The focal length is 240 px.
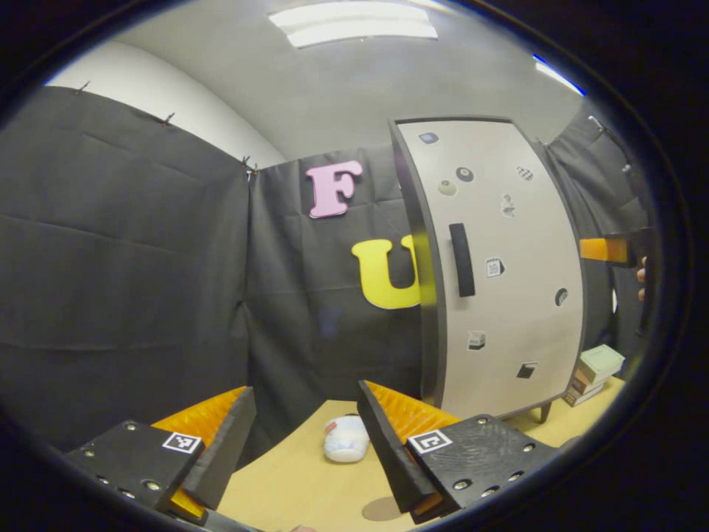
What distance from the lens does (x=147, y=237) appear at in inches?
22.54

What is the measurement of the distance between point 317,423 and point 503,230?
0.88m

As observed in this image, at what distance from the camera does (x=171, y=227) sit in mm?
687

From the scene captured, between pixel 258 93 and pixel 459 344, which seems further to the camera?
pixel 258 93

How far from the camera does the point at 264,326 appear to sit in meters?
1.00

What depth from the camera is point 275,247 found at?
1.09 metres

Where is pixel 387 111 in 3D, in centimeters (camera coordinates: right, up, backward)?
(45.6, 183.9, -200.9)

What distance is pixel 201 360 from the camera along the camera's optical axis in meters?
0.70

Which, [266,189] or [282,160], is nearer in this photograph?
[266,189]

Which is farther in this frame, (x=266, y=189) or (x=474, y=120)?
(x=266, y=189)

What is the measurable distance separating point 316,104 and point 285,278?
2.12 meters

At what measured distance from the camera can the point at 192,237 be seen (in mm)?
788

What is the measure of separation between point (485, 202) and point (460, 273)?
0.19 meters

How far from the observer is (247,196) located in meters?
1.21

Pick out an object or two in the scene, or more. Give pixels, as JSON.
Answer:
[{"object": "round brown coaster", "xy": [382, 507]}, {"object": "wooden table", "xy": [292, 479]}]

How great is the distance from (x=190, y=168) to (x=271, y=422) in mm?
1510

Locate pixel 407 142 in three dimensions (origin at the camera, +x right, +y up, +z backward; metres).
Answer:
(0.155, 0.362, -0.532)

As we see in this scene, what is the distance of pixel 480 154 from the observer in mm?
480
